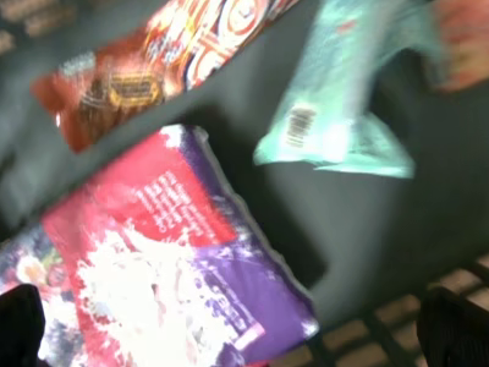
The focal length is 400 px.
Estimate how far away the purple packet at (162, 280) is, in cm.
20.0
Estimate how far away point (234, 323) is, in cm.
19.0
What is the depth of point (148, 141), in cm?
19.6
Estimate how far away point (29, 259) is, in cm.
18.9
